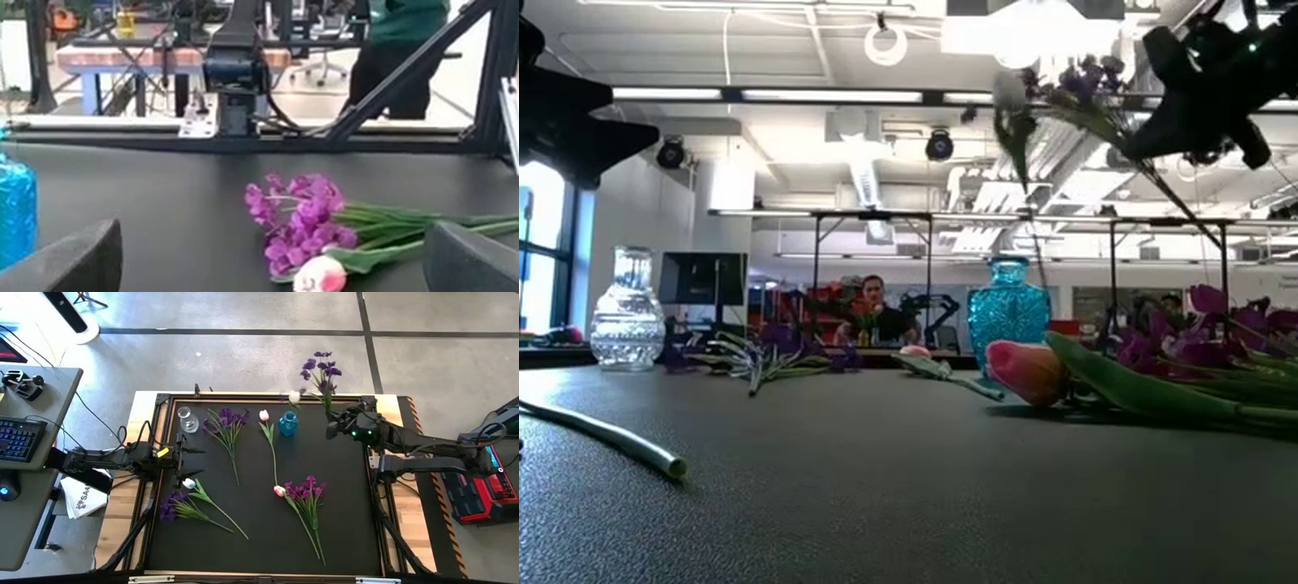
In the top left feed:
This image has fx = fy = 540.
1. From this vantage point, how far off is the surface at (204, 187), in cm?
62.1 cm from the camera.
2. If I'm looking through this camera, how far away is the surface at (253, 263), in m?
It's roughly 0.463 m from the lens.
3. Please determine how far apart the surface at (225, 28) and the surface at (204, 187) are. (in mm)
roughly 232 mm
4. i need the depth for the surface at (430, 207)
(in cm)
It's roughly 59.2 cm from the lens.
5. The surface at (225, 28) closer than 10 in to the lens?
no
